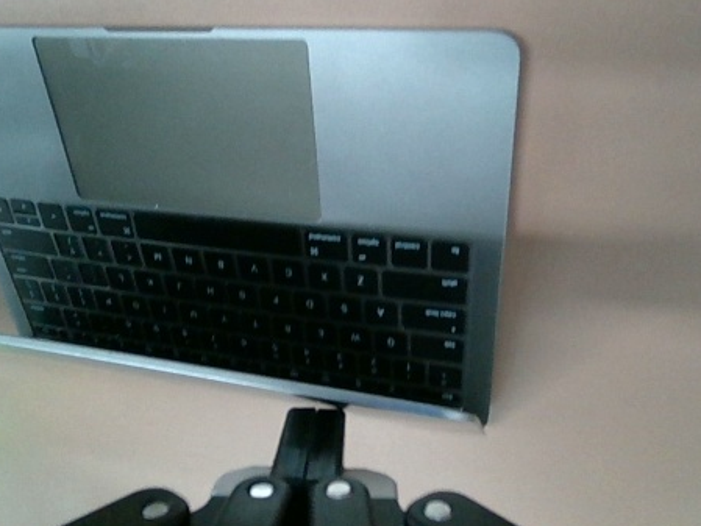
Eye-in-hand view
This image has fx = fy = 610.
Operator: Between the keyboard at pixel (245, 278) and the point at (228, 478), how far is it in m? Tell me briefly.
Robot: Just about 0.186m.
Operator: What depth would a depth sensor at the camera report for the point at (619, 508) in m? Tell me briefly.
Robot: 0.345m.
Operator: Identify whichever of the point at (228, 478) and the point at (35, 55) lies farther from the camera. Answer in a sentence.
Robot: My answer is the point at (35, 55).
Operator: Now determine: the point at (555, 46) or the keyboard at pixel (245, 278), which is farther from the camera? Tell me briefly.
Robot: The keyboard at pixel (245, 278), by depth.
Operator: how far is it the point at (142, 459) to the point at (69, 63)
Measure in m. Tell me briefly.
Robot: Estimated: 0.292m.
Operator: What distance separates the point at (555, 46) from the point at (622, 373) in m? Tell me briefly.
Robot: Looks like 0.164m.
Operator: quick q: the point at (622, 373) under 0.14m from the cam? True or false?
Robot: false
